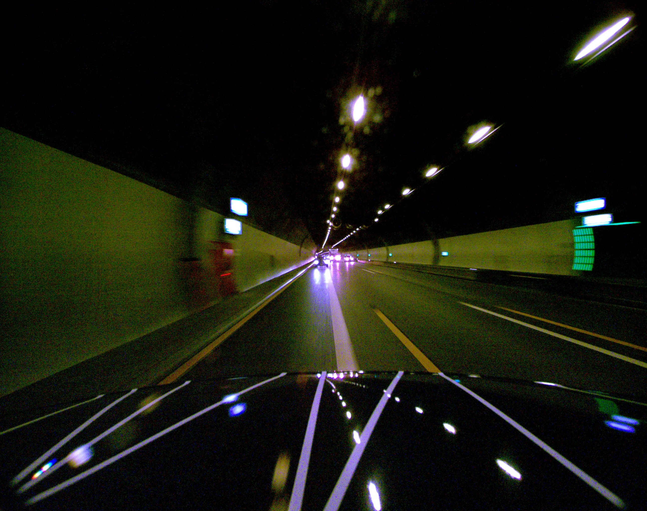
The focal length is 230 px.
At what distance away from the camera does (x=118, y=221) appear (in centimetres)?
415

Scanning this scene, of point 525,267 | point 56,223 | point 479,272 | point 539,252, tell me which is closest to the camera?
point 56,223

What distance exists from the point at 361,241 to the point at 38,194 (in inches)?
2508

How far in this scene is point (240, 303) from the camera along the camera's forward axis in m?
8.01

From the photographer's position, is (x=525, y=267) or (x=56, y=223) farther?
(x=525, y=267)

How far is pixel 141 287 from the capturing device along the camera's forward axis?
4.63 m

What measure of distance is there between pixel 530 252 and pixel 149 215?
19.2 metres

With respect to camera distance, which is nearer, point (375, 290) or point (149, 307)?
point (149, 307)

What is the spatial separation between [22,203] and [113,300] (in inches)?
72.7

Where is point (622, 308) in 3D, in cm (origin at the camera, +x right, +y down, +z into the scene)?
(748, 127, 571)

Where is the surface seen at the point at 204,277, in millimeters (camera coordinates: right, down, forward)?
(-3700, 607, 6968)

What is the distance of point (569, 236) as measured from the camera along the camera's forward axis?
469 inches

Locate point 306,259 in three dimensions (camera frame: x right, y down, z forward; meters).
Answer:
(-3.78, 0.38, 48.11)

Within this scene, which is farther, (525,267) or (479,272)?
(479,272)

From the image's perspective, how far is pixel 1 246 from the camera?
106 inches

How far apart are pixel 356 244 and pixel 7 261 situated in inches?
2897

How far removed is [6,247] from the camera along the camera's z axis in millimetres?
2730

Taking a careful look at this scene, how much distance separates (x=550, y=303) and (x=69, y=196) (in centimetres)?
1217

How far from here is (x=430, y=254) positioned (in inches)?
1089

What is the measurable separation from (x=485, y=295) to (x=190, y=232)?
11.3 metres

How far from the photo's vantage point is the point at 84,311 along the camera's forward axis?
351 cm

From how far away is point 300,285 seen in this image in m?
13.0

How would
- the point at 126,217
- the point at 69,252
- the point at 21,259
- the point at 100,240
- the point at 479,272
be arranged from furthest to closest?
1. the point at 479,272
2. the point at 126,217
3. the point at 100,240
4. the point at 69,252
5. the point at 21,259
